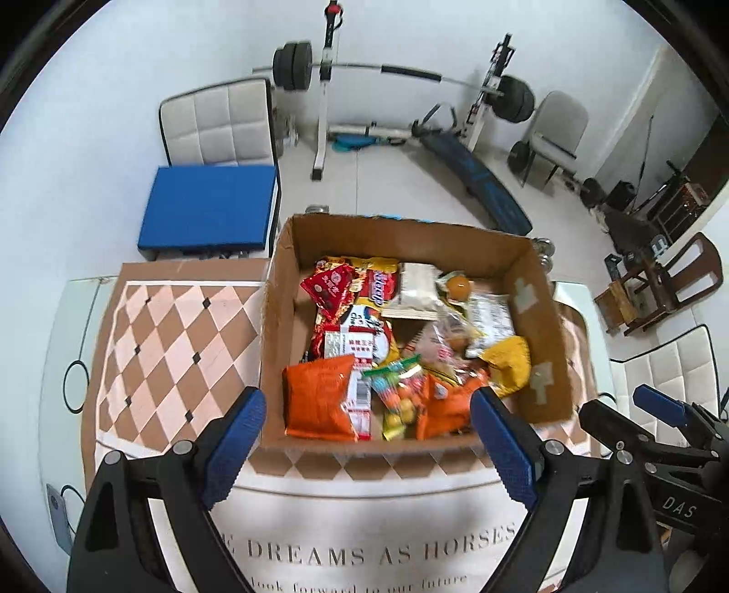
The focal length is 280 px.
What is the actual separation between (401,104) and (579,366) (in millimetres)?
1904

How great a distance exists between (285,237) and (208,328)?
6.91 inches

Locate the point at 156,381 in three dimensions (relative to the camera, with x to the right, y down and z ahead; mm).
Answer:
(-302, 103, 311)

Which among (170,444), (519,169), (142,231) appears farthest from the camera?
(519,169)

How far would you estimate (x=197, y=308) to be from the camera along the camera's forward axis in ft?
1.199

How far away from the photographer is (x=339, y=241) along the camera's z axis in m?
0.352

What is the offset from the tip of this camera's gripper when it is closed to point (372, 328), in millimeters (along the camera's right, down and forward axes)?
(8, -13, 193)

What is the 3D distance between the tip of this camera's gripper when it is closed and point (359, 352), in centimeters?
18.8

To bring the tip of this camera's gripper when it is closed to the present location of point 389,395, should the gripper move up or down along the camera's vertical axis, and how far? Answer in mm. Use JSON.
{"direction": "down", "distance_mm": 61}

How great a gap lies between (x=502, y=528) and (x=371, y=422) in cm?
25.8

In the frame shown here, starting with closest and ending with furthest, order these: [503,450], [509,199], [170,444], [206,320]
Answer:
[503,450]
[170,444]
[206,320]
[509,199]

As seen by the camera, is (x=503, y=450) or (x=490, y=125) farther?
(x=490, y=125)

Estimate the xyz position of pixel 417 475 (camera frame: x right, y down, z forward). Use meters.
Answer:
(0.065, 0.207, 0.303)

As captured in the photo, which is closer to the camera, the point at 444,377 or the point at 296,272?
the point at 444,377

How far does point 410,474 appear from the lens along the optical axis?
0.994 feet

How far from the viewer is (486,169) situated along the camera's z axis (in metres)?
1.508

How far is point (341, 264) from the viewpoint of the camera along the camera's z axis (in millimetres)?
344

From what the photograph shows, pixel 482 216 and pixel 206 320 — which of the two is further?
pixel 482 216

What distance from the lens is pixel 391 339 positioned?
1.102 feet

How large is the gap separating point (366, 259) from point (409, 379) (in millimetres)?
169

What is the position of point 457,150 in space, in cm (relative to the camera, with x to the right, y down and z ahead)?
(58.5, -101.8, 151.7)

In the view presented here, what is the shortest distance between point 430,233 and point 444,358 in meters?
0.155

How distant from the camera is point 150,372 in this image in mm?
315

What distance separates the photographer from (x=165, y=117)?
57.3 cm

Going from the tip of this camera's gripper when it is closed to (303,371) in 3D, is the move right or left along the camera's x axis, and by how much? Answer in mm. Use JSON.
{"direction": "left", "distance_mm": 65}

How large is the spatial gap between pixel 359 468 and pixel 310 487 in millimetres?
65

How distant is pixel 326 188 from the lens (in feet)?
4.989
